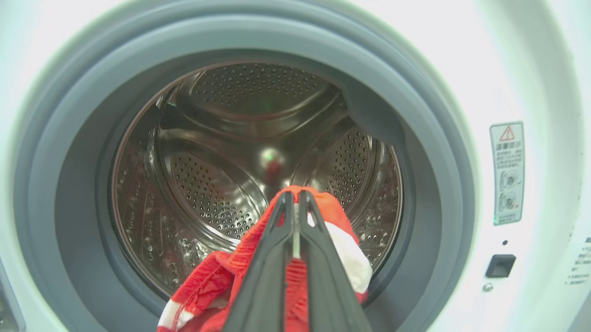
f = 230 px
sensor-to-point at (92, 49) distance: 11.8cm.
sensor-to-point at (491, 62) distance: 12.8cm.
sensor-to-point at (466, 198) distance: 14.7cm.
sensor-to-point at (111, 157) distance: 18.6cm.
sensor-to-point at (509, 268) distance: 16.3cm.
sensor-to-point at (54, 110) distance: 12.7cm.
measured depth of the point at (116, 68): 12.2cm.
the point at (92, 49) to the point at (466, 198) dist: 24.3cm.
